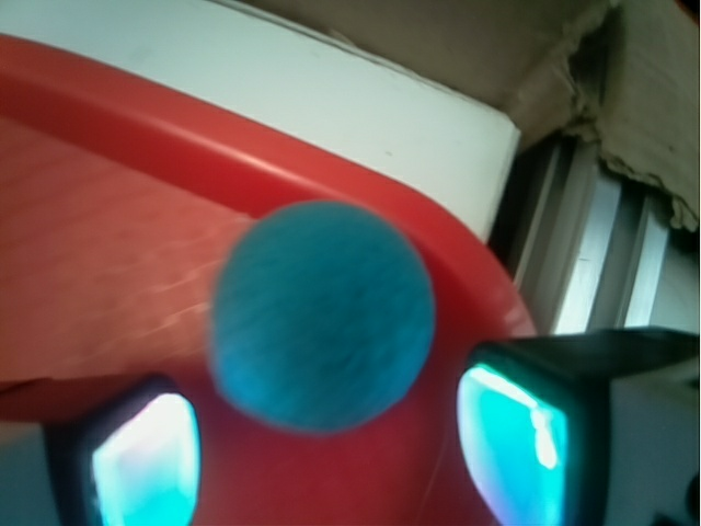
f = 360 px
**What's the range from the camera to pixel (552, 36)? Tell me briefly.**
Around 6.8 cm.

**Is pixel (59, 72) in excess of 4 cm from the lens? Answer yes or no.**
Yes.

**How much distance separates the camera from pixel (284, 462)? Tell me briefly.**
8.3 cm or so.

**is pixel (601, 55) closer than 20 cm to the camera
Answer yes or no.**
Yes.

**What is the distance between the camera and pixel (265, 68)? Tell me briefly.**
I'd estimate 9.1 cm.

